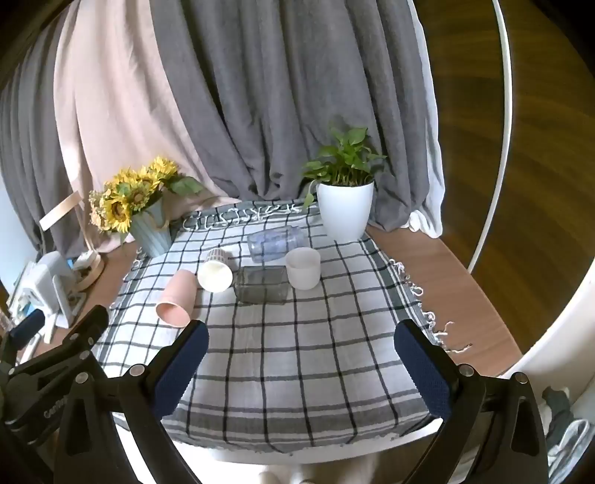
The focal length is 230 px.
Counting pixel columns from the left edge, does the pink cup located at (x=178, y=315) sit in a lower-numbered column than the white potted plant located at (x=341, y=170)? yes
Moving a pointer leftward across the image, is the white potted plant reached after the pink cup located at (x=178, y=315)? no
After applying np.flipud to the image, which would appear lower, the white cup located at (x=302, y=261) or the white potted plant? the white potted plant
